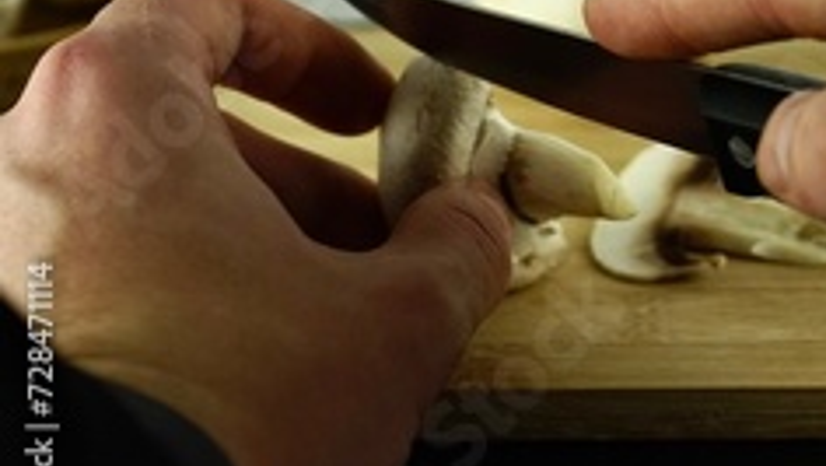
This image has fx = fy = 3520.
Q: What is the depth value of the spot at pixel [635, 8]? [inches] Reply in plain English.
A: I'd estimate 24.9 inches.
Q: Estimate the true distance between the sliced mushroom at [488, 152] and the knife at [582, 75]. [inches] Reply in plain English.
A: 1.2 inches or so.
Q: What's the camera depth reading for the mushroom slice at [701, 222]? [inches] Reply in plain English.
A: It's roughly 28.3 inches from the lens.
